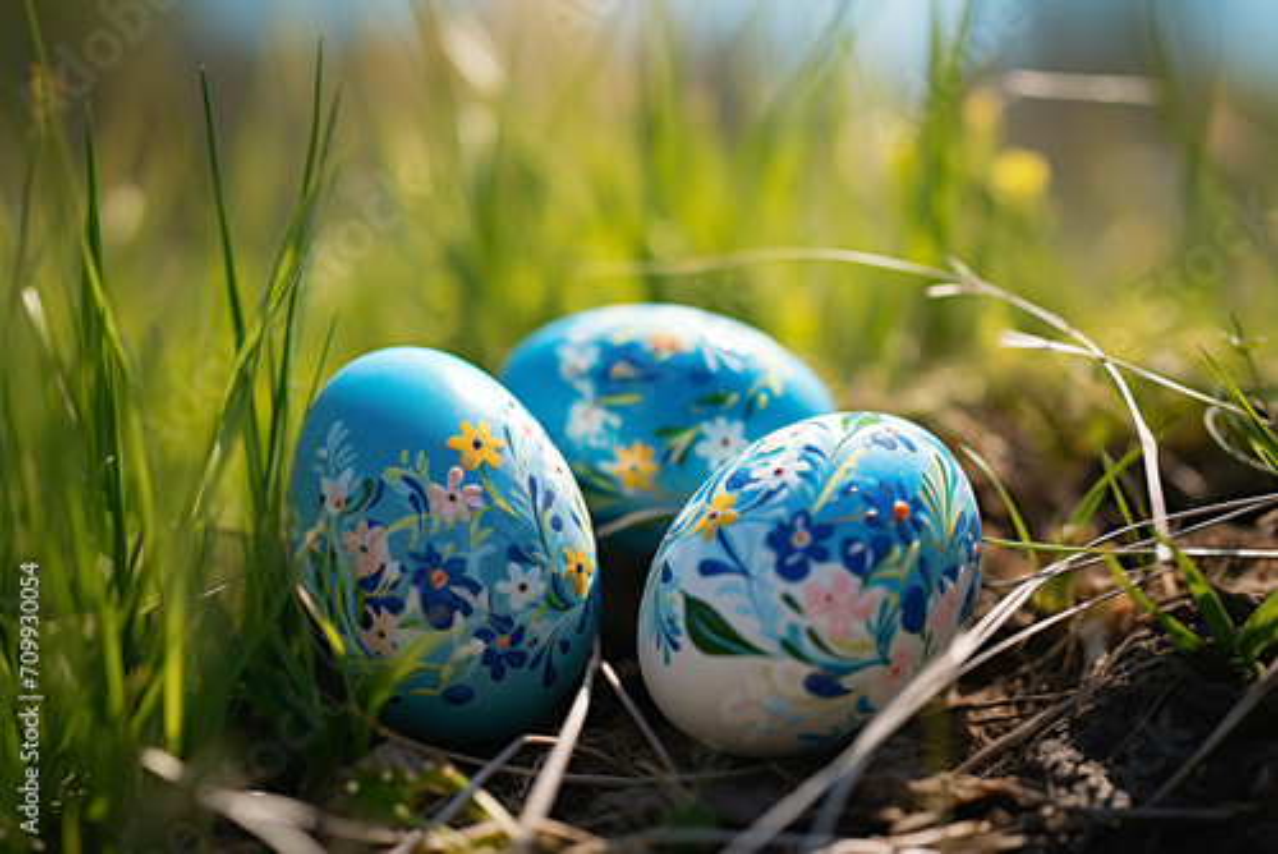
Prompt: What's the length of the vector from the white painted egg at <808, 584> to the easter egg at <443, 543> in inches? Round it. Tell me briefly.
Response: Just about 2 in.

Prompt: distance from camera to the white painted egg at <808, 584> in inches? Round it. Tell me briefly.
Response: Around 9 in.

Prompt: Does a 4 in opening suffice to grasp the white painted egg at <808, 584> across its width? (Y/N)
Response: Y

